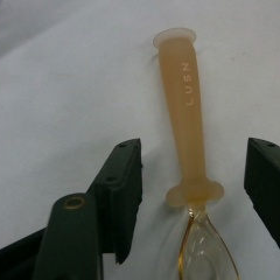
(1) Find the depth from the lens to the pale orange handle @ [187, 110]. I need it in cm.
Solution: Its depth is about 11.3 cm.
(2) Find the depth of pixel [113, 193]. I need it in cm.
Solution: Its depth is about 6.7 cm.
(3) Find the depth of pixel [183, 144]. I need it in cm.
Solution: Its depth is about 11.2 cm.
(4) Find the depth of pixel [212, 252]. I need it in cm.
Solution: Its depth is about 11.2 cm.
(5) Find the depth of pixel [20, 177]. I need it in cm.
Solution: Its depth is about 12.1 cm.
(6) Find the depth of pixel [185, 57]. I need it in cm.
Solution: Its depth is about 11.4 cm.
